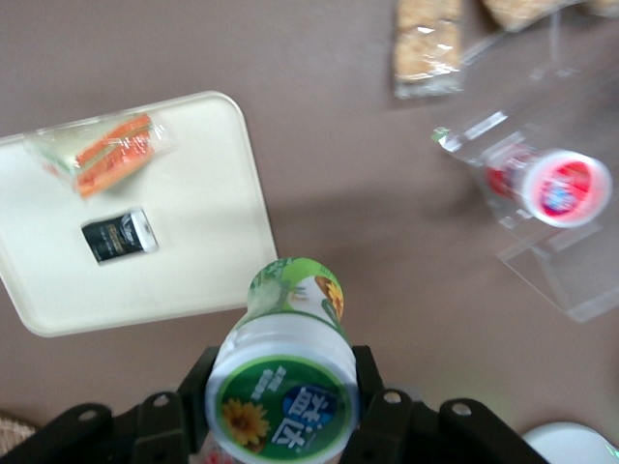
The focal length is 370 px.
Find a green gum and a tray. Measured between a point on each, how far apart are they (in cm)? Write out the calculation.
Green gum: at (288, 366), depth ≈ 11.9 cm
Tray: at (193, 242), depth ≈ 48.2 cm
Gap in the image plane ≈ 15.0 cm
Depth gap = 48.2 − 11.9 = 36.3 cm
Distance = √(gap in the image plane² + depth gap²) = √(15.0² + 36.3²) = 39.3 cm
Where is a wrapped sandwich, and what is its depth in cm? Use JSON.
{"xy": [103, 153], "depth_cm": 39.4}
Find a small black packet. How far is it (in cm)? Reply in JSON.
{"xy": [118, 236], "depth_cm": 47.2}
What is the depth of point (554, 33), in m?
0.391
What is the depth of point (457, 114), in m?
0.421
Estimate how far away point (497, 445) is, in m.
0.085
